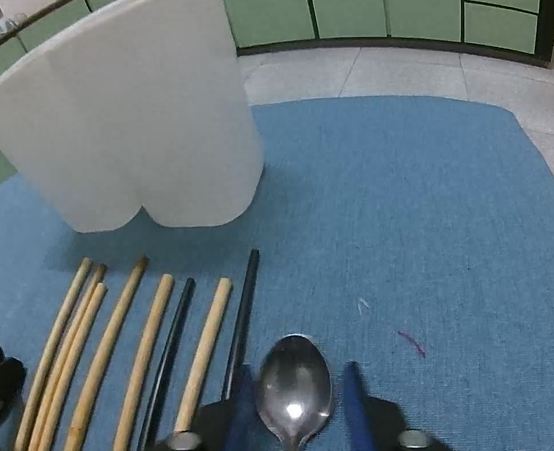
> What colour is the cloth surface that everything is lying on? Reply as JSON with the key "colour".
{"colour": "blue"}
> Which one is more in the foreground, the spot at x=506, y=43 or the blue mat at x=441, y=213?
blue mat at x=441, y=213
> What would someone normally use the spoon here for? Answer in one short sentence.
It is normally used for eating or stirring food.
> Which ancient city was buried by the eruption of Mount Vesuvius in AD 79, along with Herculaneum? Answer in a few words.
Pompeii
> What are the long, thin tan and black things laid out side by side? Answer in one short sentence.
They are slender sticks that look like chopsticks.
